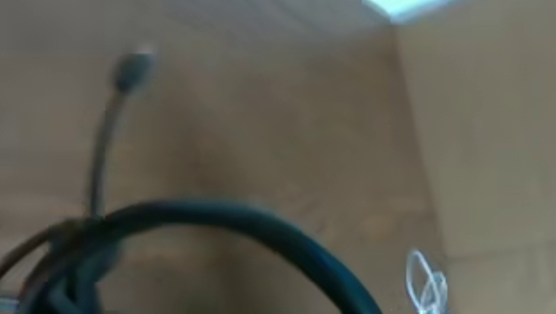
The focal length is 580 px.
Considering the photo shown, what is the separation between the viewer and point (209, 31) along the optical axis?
1.733 ft

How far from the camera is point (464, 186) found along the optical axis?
0.89 meters

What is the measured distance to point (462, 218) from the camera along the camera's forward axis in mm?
887

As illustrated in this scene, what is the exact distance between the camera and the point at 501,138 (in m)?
0.86

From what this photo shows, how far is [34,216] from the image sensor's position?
0.35 meters

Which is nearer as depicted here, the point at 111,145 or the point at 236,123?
the point at 111,145

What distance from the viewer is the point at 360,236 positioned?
67.5 cm

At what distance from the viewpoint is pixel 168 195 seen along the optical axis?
1.442 feet

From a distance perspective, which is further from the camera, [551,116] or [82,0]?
[551,116]

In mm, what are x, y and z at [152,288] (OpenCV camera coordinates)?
(-80, 86, 406)

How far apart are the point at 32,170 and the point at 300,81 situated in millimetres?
344

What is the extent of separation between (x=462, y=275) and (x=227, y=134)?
0.54 meters

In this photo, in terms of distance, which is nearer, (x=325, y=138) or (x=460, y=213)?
(x=325, y=138)

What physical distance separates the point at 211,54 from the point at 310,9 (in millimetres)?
238

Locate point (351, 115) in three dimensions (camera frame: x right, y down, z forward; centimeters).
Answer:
(9.7, -5.4, 74.2)

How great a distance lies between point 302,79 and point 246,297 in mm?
268

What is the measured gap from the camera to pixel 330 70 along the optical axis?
0.72 metres

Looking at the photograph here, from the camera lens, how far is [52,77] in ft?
1.26

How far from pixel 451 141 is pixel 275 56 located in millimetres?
409

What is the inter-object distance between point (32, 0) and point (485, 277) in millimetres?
724

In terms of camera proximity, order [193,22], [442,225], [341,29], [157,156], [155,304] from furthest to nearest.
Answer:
1. [442,225]
2. [341,29]
3. [193,22]
4. [157,156]
5. [155,304]

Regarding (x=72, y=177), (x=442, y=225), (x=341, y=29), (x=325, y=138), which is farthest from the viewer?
(x=442, y=225)

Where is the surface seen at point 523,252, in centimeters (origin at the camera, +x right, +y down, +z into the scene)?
(37.1, 14.6, 83.1)
